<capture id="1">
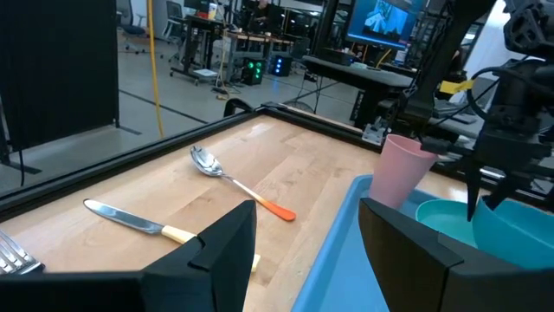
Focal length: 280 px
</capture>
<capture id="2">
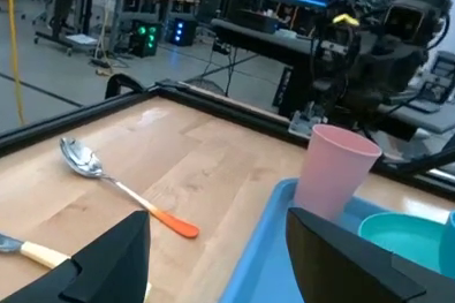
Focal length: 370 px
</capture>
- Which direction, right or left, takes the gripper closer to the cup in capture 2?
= right
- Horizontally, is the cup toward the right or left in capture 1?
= right
